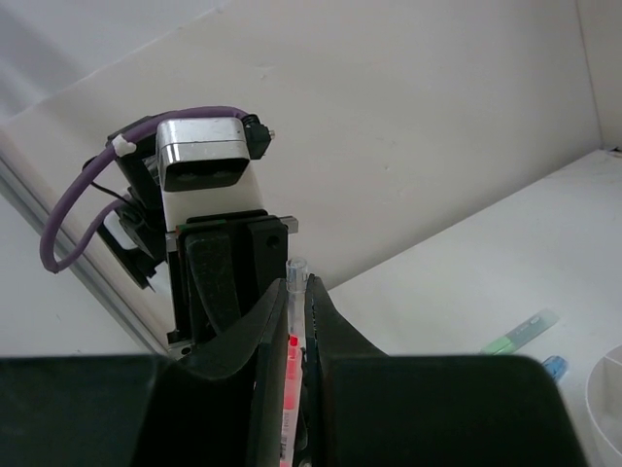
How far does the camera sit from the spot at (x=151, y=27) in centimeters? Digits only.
60.3
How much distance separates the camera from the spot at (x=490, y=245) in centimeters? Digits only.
69.6
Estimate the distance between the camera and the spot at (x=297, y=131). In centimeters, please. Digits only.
70.4
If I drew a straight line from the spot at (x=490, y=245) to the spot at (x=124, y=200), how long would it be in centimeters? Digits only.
60.8
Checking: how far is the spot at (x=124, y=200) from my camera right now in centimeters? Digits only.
34.1
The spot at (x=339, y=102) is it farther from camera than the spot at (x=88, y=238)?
Yes
